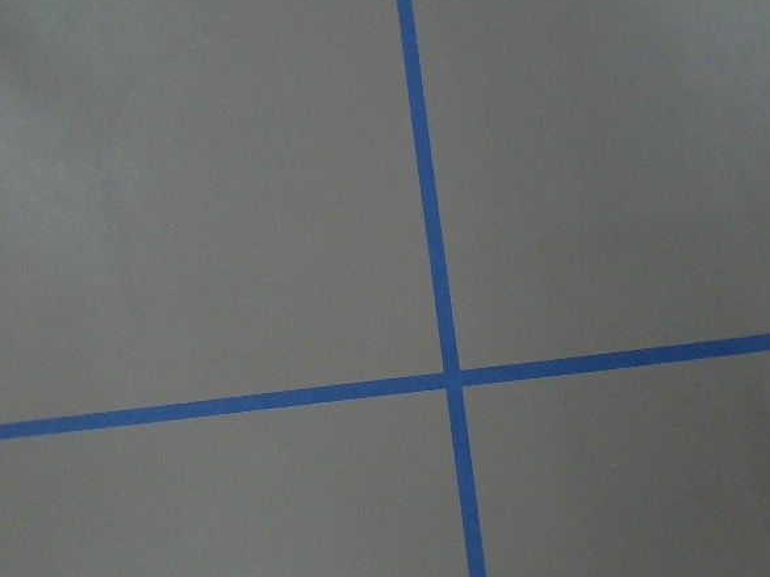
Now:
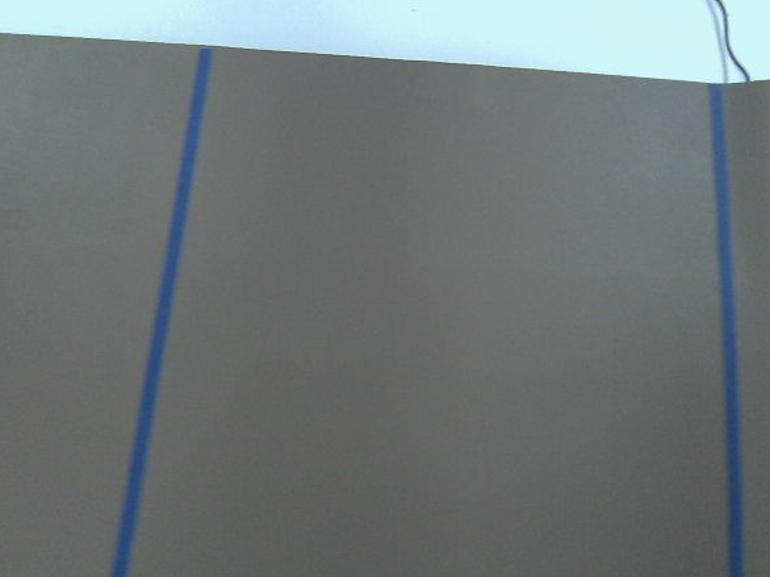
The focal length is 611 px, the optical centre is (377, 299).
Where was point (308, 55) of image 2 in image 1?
out of view
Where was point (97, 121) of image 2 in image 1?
out of view
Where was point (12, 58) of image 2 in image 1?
out of view
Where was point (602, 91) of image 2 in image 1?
out of view
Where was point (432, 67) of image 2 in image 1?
out of view
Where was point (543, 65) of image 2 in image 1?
out of view
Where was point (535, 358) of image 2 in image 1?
out of view
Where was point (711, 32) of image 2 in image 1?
out of view
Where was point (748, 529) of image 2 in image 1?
out of view
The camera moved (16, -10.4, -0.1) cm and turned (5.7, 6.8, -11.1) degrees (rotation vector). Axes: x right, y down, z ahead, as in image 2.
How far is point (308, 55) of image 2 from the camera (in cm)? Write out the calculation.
Match in image 1: out of view, so can't triangulate
Estimated depth: about 46.1 cm
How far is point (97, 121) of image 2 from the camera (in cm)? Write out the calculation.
Match in image 1: out of view, so can't triangulate
Estimated depth: about 43.8 cm
